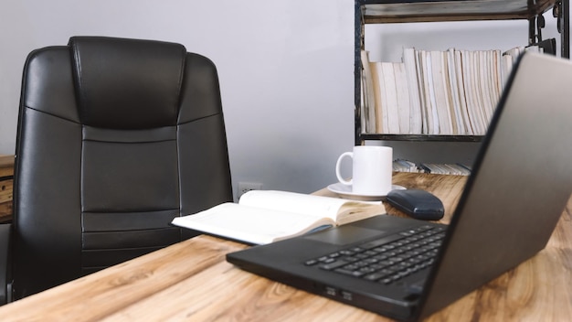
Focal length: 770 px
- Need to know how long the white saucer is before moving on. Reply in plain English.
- The longest visible dimension of the white saucer is 0.16 m.
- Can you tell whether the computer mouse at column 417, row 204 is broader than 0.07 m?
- Nope.
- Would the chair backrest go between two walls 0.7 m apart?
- Yep.
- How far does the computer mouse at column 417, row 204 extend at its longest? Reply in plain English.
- Lengthwise, the computer mouse at column 417, row 204 comes in at around 0.11 m.
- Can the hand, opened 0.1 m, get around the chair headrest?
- Nope.
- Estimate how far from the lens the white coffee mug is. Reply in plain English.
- From the viewpoint of this photo, the white coffee mug is 1.54 m away.
